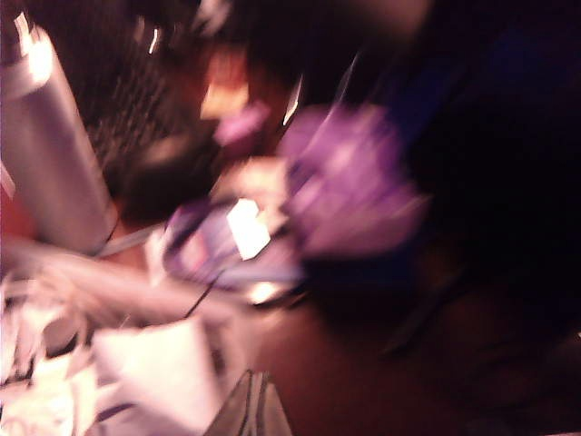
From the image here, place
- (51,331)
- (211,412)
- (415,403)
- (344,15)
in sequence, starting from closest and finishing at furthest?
(211,412) → (51,331) → (415,403) → (344,15)

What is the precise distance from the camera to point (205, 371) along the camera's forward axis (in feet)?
0.888

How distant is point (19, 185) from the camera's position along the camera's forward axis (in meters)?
0.329

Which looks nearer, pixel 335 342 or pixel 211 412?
pixel 211 412

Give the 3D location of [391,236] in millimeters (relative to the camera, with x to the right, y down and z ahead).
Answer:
(87, 18, 375)

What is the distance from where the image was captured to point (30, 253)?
0.304m

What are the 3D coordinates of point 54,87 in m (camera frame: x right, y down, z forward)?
(-0.170, -0.091, 0.293)

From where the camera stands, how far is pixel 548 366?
0.365 metres

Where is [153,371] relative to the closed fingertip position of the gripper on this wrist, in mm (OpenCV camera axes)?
(-71, 50, 138)

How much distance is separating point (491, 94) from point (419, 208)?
32.9 cm

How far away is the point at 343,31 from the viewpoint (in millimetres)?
492

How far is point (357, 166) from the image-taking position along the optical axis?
14.62 inches

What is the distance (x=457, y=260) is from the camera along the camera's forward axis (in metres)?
0.430

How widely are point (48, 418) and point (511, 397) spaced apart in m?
0.346

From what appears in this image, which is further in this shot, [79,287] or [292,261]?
[292,261]

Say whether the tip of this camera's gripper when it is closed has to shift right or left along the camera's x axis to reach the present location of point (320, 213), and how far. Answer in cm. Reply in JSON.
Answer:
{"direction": "right", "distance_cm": 3.0}

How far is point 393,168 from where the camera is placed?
0.402 metres

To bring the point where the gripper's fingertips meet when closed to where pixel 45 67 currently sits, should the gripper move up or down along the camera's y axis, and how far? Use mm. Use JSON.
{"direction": "up", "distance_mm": 138}

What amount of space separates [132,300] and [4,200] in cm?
24.2

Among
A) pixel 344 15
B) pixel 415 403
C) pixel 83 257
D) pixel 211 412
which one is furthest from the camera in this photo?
pixel 344 15

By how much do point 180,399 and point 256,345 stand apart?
12.3cm

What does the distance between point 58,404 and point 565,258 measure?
477 mm

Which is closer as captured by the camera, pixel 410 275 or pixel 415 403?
pixel 415 403

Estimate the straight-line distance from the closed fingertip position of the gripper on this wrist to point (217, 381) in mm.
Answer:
195

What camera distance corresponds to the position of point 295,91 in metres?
0.590

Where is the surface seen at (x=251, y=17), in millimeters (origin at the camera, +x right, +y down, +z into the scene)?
(-69, -307, 640)

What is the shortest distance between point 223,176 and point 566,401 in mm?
391
